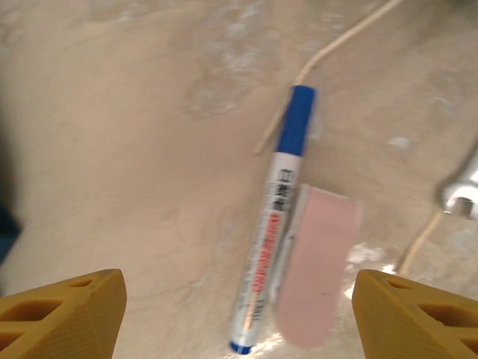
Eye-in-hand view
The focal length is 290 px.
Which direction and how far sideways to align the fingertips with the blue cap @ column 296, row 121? Something like 26mm to the right.
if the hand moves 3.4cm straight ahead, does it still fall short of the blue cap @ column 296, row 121 yep
